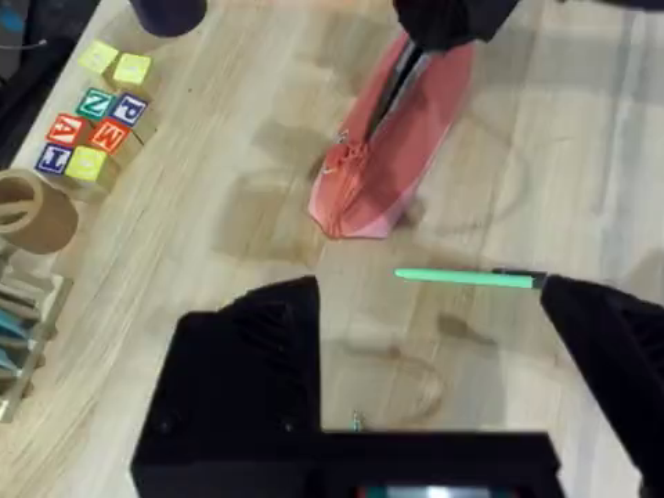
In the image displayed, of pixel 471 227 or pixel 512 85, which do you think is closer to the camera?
pixel 471 227

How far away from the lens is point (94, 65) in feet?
1.57

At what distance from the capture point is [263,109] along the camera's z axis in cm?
49.3

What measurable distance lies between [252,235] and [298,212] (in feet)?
0.15

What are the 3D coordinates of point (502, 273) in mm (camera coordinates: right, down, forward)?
(145, 21, 431)

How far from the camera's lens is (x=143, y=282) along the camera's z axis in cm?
44.1

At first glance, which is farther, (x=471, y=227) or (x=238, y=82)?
(x=238, y=82)

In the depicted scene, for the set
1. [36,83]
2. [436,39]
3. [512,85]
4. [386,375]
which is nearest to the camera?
[436,39]

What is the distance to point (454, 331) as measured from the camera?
422 mm

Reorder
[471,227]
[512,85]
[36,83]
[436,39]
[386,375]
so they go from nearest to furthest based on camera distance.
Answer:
[436,39] < [386,375] < [471,227] < [512,85] < [36,83]

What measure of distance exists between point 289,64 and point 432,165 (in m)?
0.18

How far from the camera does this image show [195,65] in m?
0.51

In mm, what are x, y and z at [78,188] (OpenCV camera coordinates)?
(-238, -56, 466)

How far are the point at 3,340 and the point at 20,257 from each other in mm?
101

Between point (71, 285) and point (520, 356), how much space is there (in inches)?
15.36

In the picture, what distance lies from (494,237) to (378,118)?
0.16m

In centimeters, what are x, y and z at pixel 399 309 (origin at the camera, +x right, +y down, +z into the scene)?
(5.7, 5.1, 42.9)

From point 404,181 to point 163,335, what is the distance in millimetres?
241

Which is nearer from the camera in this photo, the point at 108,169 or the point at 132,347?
the point at 132,347

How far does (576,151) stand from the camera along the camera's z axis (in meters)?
0.47

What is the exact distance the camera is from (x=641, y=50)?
1.654 ft

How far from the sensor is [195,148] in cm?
48.2

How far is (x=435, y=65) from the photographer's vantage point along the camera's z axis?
40.0 cm
